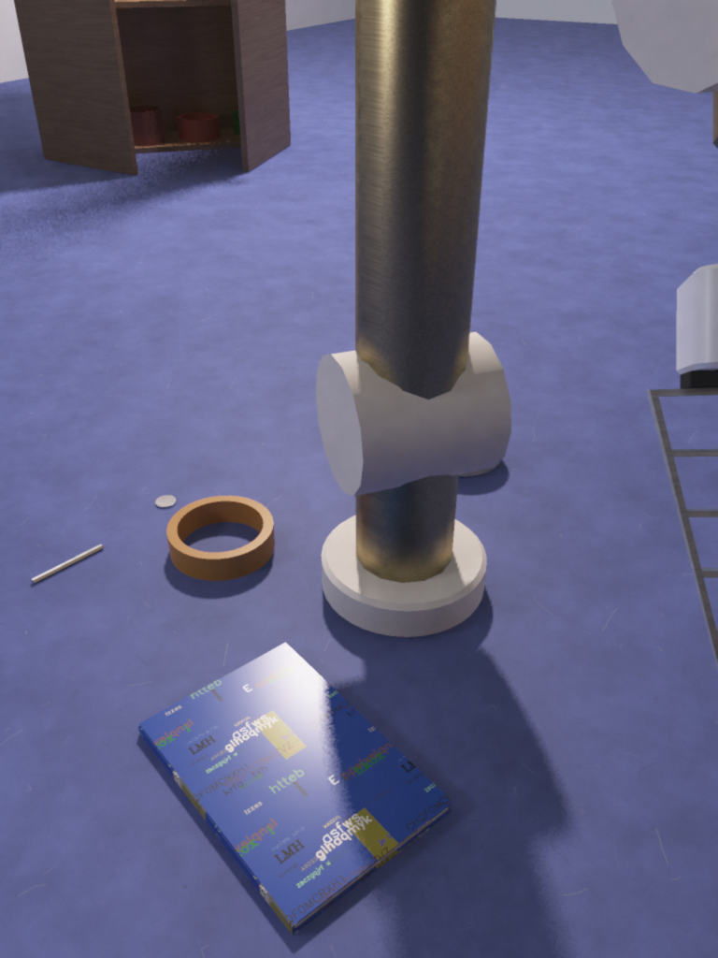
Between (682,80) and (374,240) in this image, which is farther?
(374,240)

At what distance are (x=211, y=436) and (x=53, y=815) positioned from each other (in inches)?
18.48

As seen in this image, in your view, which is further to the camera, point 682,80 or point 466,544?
point 466,544

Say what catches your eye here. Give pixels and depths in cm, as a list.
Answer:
- book [294, 781]: 55.0 cm

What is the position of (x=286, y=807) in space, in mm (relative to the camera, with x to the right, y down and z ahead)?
(-45, 206, 534)

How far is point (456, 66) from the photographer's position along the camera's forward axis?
47.3cm

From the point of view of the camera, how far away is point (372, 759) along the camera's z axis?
22.23 inches

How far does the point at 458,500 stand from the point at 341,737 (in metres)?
0.32

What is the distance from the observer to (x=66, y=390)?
1.02 metres

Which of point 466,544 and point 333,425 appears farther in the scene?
point 466,544

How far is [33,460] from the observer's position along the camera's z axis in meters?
0.89

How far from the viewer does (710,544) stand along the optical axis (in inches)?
30.41

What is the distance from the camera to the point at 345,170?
188.4 cm

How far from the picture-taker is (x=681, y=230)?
1536 mm

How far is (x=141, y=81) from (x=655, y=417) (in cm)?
211.7

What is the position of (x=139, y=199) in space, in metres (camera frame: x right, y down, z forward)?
(-0.435, -0.554, 1.690)

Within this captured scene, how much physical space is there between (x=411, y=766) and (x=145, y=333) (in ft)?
2.56

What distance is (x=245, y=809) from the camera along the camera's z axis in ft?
1.75
